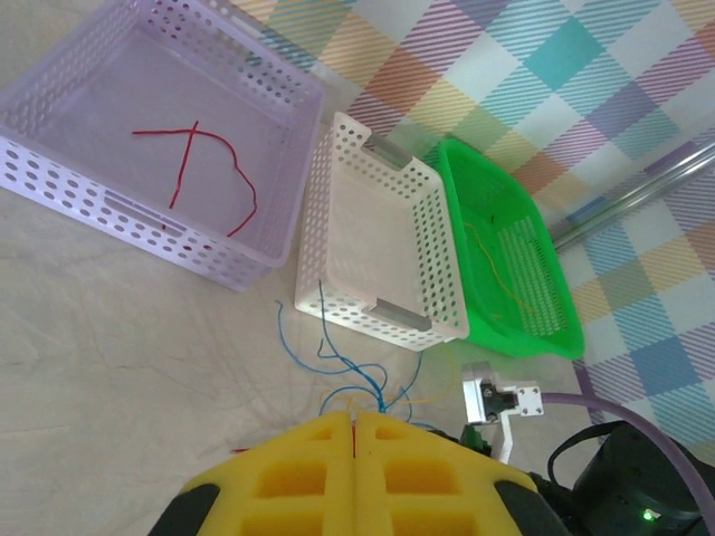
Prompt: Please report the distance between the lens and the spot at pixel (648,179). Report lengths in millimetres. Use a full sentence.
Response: The spot at pixel (648,179) is at a depth of 873 mm.

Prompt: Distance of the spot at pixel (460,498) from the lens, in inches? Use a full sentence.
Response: Measured from the camera, the spot at pixel (460,498) is 2.4 in away.

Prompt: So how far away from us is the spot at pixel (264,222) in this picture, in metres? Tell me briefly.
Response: The spot at pixel (264,222) sits 0.524 m from the camera.

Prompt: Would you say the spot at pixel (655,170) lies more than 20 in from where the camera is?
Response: Yes.

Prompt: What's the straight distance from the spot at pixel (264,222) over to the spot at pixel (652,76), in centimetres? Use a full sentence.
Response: The distance separating the spot at pixel (264,222) and the spot at pixel (652,76) is roughly 66.6 cm.

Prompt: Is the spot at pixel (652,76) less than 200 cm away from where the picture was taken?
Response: Yes.

